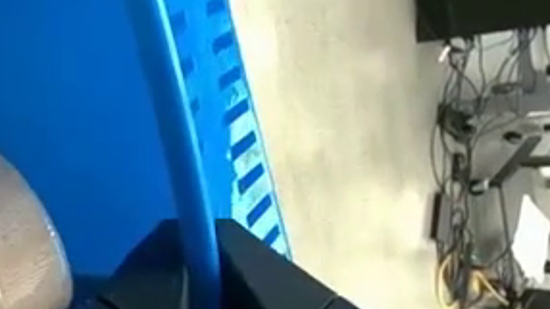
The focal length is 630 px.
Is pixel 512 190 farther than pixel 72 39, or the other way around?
pixel 512 190

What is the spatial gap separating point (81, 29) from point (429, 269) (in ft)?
8.12

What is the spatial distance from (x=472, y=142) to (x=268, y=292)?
113.17 inches

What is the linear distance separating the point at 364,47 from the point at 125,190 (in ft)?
6.71

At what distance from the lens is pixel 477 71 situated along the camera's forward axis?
109.75 inches

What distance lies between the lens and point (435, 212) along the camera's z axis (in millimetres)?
2582

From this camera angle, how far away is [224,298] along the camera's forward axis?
88 mm

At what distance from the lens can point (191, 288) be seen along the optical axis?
87 mm

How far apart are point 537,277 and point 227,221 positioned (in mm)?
3174

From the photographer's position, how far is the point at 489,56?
9.356ft

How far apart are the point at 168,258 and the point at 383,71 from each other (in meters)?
2.24

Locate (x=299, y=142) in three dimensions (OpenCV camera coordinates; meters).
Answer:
(0.060, -0.034, 1.848)

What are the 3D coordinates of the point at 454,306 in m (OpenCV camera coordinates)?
(0.701, 0.610, 2.707)

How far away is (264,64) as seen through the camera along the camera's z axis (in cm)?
171.7

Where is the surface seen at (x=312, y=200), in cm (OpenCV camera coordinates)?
(10.0, 13.4, 189.8)

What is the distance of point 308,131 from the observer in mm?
1888

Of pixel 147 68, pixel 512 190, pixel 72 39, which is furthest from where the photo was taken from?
pixel 512 190

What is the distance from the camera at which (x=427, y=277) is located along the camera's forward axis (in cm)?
252.4

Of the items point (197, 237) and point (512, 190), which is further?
point (512, 190)

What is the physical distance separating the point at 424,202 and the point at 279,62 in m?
1.01

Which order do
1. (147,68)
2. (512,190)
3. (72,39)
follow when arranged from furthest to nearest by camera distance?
(512,190) > (72,39) > (147,68)

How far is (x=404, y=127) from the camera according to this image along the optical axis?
239.8 centimetres
